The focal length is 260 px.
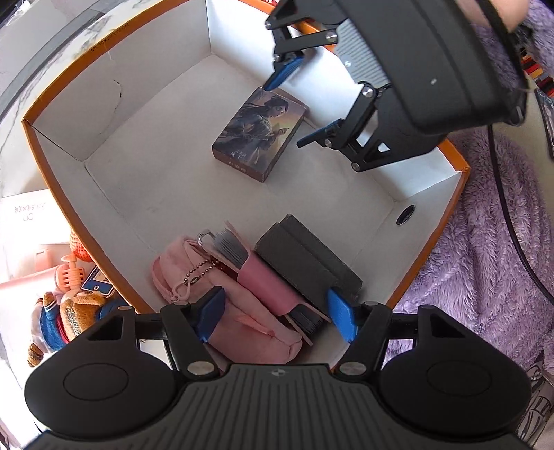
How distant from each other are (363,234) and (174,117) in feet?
0.71

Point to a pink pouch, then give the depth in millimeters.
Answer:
(248, 311), 144 millimeters

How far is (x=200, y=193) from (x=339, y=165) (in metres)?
0.14

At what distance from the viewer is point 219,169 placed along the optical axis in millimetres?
224

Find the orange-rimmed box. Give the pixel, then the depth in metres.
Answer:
(69, 215), 0.121 metres

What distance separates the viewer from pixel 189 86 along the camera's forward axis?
230 millimetres

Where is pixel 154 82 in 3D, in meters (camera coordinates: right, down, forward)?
(-0.129, -0.149, 0.212)

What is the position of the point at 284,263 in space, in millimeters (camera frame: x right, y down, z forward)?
(4, 23, 154)

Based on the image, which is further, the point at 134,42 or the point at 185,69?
the point at 185,69

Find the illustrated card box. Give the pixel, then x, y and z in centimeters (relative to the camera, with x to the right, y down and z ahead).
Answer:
[260, 133], at (-1.5, -8.0, 21.3)

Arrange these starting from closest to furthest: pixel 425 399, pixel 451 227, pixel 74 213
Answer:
pixel 425 399
pixel 74 213
pixel 451 227

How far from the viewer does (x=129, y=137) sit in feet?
0.69

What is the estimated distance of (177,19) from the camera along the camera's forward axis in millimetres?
172

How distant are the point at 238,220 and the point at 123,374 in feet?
0.58

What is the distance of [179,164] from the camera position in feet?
0.71

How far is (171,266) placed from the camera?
0.498 feet

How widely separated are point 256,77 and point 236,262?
7.83 inches

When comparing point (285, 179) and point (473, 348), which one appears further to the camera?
point (285, 179)

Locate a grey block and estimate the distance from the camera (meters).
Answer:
(308, 260), 0.156 meters

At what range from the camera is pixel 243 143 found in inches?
8.28

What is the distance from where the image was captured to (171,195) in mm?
214

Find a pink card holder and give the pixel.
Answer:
(267, 280)
